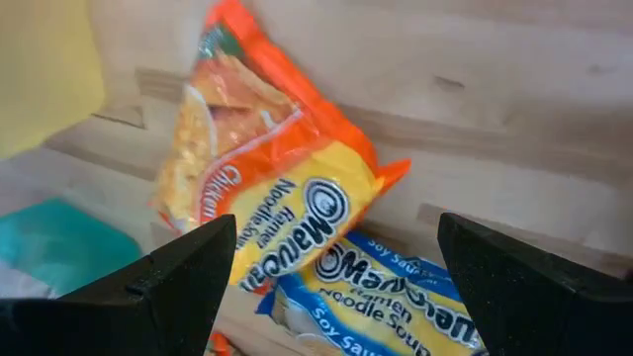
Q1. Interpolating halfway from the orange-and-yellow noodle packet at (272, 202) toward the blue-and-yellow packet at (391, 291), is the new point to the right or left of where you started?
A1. right

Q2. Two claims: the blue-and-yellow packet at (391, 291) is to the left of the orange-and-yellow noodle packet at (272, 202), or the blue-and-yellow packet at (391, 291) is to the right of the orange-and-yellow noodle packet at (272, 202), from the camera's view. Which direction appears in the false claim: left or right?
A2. left

